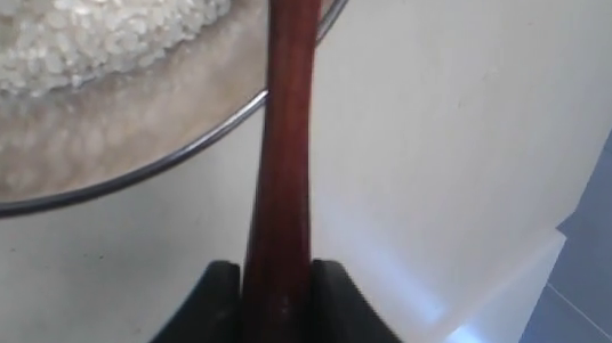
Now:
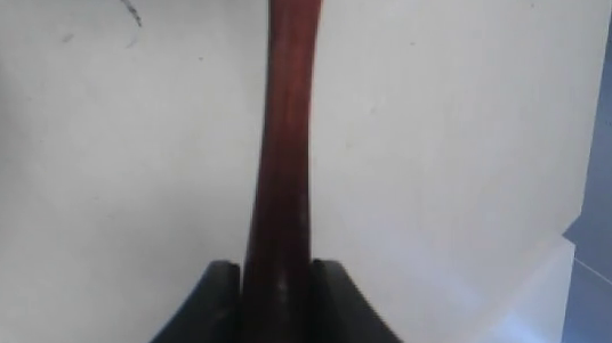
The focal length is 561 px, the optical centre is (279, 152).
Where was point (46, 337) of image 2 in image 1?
[222, 220]
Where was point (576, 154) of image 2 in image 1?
[592, 153]
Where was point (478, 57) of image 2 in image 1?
[566, 46]
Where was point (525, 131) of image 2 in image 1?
[569, 123]
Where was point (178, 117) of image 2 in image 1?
[373, 47]
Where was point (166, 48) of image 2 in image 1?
out of view
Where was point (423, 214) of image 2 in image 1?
[480, 180]
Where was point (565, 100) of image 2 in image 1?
[603, 102]
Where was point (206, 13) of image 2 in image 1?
out of view
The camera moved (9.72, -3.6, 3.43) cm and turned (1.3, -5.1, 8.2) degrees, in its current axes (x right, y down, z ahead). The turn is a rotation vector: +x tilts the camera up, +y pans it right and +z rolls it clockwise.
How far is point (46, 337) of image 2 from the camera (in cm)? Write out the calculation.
Same point in image 1: (222, 220)
Lens distortion: small
Corrected for the turn = (222, 220) rotated by (-1.3, 5.1, -8.2) degrees = (283, 236)
Parallax in x = 283 - 46 = 237 px
Pixels from centre = 283 - 279 = 4 px
Depth = (focal length · move right - pixels from centre · move ahead) / parallax = (561 · 9.72 - 4 · 3.43) / 237 = (5452.92 - 13.72) / 237 = 5439.2 / 237 = 23.0 cm
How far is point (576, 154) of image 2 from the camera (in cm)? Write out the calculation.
Same point in image 1: (592, 153)
Lens distortion: small
Corrected for the turn = (592, 153) rotated by (-1.3, 5.1, -8.2) degrees = (658, 115)
Parallax in x = 658 - 576 = 82 px
Pixels from centre = 658 - 279 = 379 px
Depth = (focal length · move right - pixels from centre · move ahead) / parallax = (561 · 9.72 - 379 · 3.43) / 82 = (5452.92 - 1299.97) / 82 = 4152.95 / 82 = 50.6 cm
